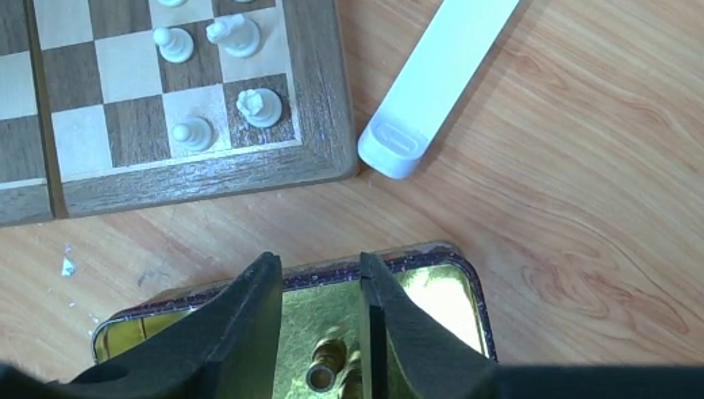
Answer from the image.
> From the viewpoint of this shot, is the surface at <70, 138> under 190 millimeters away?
Nope.
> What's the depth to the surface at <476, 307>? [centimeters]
23.6 centimeters.
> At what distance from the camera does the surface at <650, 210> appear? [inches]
10.9 inches.
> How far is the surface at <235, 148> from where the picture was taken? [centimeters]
27.0 centimeters.
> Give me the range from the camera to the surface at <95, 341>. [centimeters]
25.3 centimeters.
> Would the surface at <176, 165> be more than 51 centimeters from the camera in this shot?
Nope.
